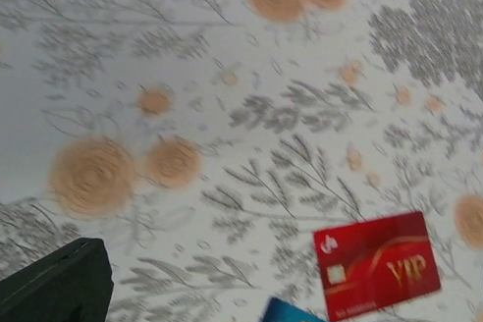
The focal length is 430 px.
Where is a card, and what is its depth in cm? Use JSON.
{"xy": [378, 270], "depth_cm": 26.8}
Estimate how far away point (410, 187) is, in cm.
29.7
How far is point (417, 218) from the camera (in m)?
0.291
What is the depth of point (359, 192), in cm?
28.1
